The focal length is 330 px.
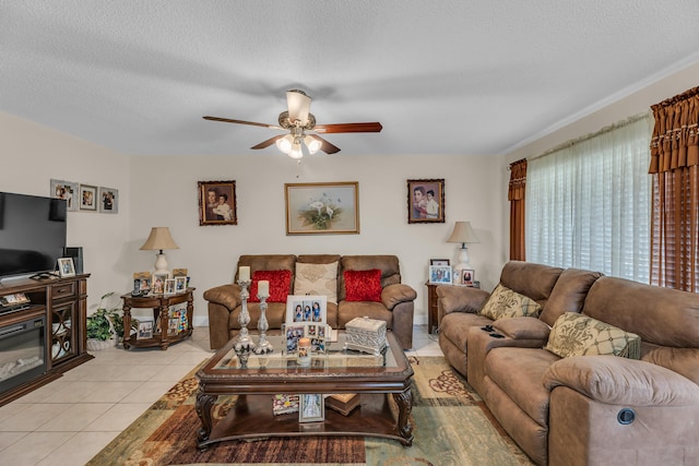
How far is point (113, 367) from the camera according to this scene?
323 cm

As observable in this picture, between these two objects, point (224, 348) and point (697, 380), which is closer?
point (697, 380)

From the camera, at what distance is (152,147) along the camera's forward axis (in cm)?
420

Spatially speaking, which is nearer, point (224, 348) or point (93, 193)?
point (224, 348)

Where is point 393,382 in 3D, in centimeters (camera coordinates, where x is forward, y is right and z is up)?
(200, 27, -91)

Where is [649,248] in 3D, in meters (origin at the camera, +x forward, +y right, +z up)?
(2.41, 2.19, -0.11)

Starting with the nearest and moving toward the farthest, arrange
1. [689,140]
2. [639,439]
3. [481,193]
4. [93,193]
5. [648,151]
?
[639,439] < [689,140] < [648,151] < [93,193] < [481,193]

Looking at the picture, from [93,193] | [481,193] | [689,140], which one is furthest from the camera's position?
[481,193]

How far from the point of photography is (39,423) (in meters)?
2.29

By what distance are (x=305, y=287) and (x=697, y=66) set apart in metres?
3.80

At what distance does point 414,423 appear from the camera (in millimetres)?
2254

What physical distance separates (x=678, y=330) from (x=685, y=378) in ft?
0.95

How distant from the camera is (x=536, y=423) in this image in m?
1.80

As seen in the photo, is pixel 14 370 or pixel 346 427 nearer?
pixel 346 427

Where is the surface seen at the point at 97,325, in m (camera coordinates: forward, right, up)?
(3.70, -2.83, -1.04)

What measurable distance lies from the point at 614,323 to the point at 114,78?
3.72 m

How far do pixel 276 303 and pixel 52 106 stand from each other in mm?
2687

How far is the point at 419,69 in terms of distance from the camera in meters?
2.20

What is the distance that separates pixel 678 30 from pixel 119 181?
18.2 feet

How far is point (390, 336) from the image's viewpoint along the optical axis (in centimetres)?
271

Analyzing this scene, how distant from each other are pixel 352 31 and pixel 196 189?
3594 millimetres

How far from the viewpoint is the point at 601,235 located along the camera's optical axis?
290 cm

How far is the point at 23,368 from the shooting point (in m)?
2.75
